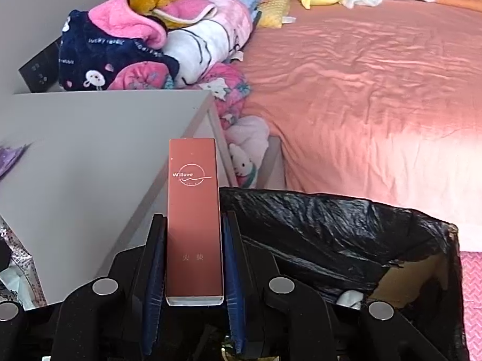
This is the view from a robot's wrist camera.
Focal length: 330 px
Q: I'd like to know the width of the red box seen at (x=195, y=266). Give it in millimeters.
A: about 18 mm
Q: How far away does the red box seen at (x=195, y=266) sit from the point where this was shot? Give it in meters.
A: about 0.101 m
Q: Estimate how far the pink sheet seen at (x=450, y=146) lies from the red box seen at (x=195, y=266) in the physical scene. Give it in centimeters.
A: about 76.6 cm
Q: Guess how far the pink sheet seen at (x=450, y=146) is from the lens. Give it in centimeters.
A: about 58.9 cm
